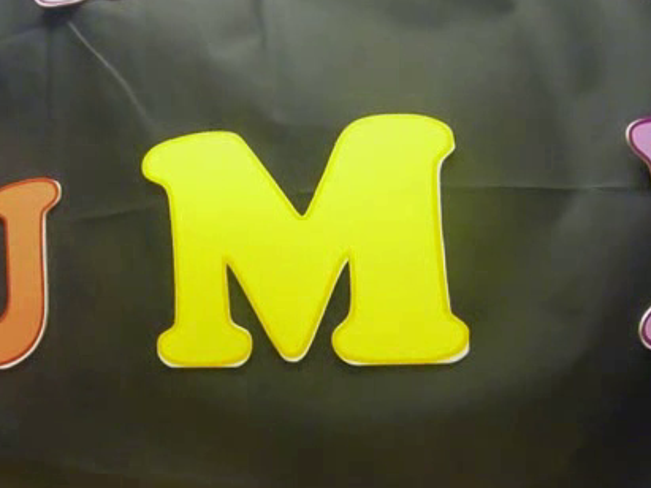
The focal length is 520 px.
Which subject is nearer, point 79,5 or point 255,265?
point 255,265

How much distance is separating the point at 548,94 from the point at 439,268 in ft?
0.975

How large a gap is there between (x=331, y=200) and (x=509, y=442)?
0.380 m

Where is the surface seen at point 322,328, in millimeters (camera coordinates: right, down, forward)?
(-2, 106, 562)

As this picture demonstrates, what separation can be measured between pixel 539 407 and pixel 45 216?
69.0cm

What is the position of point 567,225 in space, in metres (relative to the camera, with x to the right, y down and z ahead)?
(0.283, -0.038, 0.548)

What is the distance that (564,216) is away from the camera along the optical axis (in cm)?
54.9

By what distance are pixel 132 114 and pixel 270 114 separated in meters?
0.188

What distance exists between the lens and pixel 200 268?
1.923ft

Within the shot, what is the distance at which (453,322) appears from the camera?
0.550 meters

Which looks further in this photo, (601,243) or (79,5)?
(79,5)

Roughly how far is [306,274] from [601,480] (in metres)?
0.495

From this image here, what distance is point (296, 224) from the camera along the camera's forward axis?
1.905 ft

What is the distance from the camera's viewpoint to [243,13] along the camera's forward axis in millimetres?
642

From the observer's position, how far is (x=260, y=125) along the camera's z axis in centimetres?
60.7

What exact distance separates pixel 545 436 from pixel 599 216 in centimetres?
29.7

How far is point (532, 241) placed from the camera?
0.550 meters

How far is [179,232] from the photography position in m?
0.595

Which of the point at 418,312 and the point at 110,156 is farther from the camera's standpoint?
the point at 110,156

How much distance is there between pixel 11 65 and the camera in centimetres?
67.5

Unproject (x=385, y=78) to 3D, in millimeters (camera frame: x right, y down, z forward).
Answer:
(83, -232, 599)
